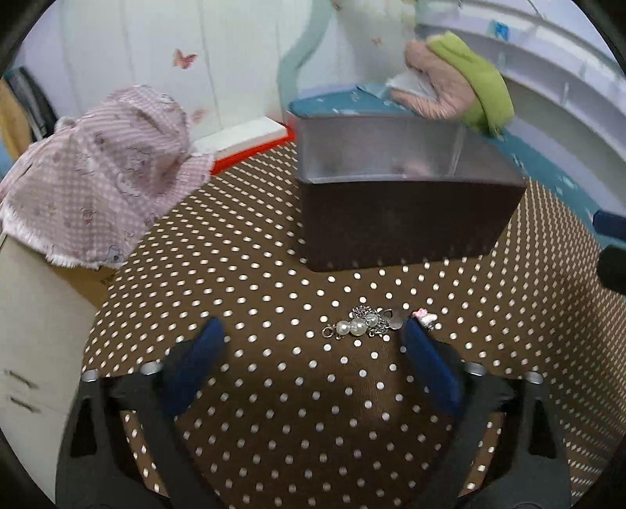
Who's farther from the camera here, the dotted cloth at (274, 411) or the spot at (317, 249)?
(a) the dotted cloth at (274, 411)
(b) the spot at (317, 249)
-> (b) the spot at (317, 249)
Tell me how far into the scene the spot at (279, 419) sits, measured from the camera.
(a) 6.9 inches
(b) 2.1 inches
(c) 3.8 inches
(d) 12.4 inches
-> (c) 3.8 inches
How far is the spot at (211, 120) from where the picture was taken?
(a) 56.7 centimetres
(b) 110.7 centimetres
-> (b) 110.7 centimetres
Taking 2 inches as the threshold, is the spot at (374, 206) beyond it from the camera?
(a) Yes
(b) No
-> (a) Yes
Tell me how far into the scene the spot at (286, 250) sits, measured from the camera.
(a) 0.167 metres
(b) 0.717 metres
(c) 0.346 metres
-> (a) 0.167 metres
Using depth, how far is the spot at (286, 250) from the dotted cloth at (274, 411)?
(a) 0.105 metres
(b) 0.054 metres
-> (a) 0.105 metres
